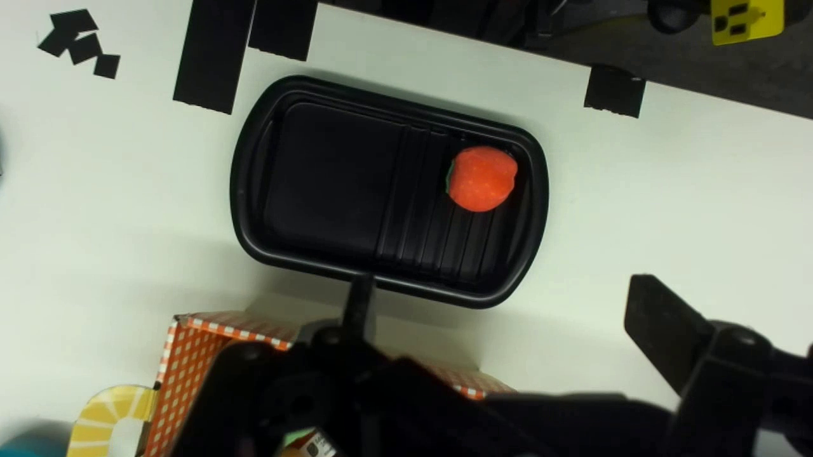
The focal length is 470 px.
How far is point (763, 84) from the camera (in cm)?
112.0
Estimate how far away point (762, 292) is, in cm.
42.4
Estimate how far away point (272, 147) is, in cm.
39.3
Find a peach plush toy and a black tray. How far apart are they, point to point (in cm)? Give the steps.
Peach plush toy: at (483, 179), depth: about 35.2 cm
Black tray: at (542, 185), depth: about 38.0 cm
Gap in the image plane: about 5.3 cm
Depth gap = 38.0 - 35.2 = 2.8 cm
Total distance = sqrt(gap in the image plane^2 + depth gap^2) = sqrt(5.3^2 + 2.8^2) = 6.0 cm
